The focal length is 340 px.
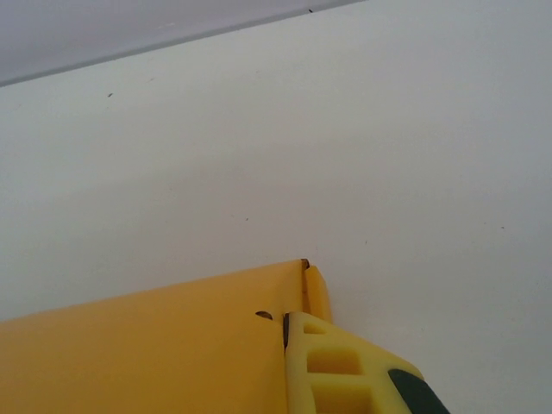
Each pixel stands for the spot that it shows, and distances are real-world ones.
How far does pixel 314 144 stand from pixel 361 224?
69 mm

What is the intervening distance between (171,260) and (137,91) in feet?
0.582

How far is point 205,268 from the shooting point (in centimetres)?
21.4

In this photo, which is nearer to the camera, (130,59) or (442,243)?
(442,243)

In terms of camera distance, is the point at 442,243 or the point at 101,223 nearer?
the point at 442,243

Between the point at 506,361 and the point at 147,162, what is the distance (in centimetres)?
26.2

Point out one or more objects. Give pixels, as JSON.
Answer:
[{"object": "box", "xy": [147, 354]}]

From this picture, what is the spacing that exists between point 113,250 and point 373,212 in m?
0.180

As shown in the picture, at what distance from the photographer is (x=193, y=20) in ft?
1.099

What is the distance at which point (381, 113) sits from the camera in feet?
0.778

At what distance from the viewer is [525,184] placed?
0.629ft

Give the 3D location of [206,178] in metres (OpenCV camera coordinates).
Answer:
(-0.052, -0.020, 0.247)

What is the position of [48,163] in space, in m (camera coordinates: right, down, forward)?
(-0.203, -0.038, 0.296)

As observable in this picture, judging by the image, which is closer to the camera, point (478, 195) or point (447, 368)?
point (447, 368)

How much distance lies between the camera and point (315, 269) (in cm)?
19.7

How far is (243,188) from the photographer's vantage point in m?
0.236

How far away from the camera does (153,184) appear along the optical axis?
25.6 cm

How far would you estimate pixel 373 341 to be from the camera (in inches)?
6.86
